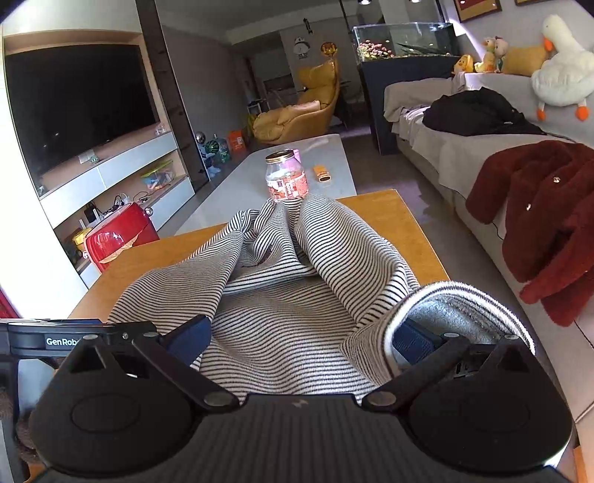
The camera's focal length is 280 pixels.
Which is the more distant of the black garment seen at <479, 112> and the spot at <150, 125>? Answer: spot at <150, 125>
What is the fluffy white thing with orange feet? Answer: A plush goose or duck
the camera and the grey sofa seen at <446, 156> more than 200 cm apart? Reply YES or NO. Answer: NO
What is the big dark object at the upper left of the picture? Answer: It is a television mounted on the wall.
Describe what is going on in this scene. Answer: A black two-armed gripper is holding or reaching for a striped piece of fabric spread over a wooden table in a living room. A sofa with clothes and plush toys on it runs along the right side, and a large dark television is on the left. A yellow armchair and a fish tank are in the background.
